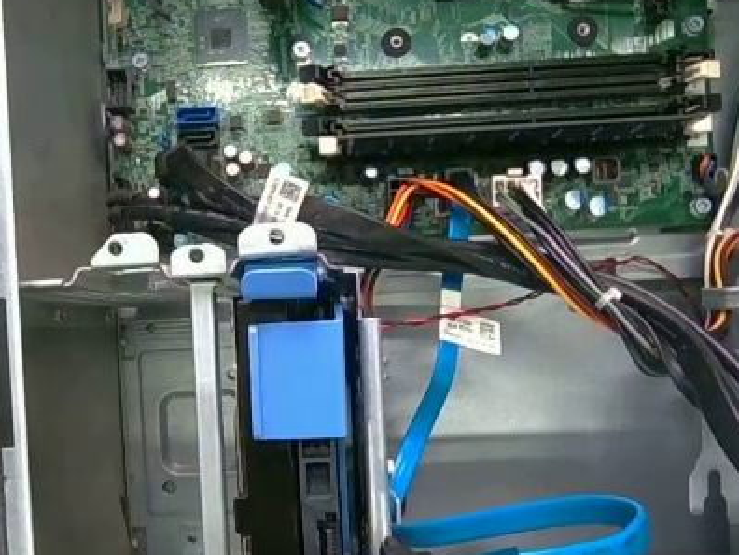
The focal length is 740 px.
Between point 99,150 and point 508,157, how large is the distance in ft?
0.533

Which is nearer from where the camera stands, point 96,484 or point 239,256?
point 239,256

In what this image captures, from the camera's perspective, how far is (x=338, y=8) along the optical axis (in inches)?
12.30

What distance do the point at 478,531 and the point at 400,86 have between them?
180mm

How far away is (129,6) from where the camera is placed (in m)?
0.308

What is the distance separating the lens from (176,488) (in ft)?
1.009

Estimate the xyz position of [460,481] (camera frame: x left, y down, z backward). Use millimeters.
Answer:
(-39, 89, -323)

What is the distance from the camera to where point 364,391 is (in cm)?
17.5

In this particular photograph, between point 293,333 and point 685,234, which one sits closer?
point 293,333

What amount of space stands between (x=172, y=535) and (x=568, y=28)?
0.267 m

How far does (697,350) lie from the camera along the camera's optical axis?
238 millimetres

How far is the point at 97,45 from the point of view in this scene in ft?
0.988

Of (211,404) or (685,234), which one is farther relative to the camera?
(685,234)

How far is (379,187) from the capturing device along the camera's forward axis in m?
0.304

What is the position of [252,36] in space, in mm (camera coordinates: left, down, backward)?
(49, -99, -311)

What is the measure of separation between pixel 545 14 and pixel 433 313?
0.129 m

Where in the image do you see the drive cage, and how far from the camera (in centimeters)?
(139, 268), 16.6 centimeters

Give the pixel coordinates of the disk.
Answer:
(293,447)

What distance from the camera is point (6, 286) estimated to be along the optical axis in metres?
0.151
